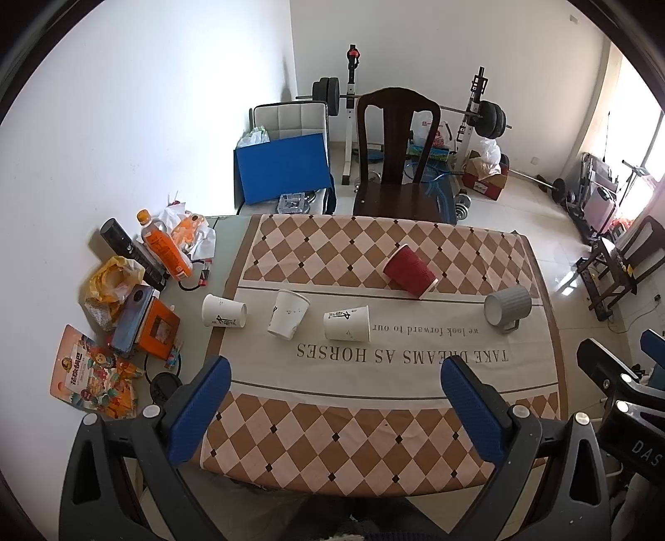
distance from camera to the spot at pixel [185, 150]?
673 millimetres.
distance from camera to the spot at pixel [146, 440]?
53 millimetres.
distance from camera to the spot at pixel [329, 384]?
480 millimetres.
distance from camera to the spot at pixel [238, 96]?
920 millimetres.
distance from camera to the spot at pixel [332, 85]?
1434 millimetres.
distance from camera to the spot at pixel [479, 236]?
680 millimetres.
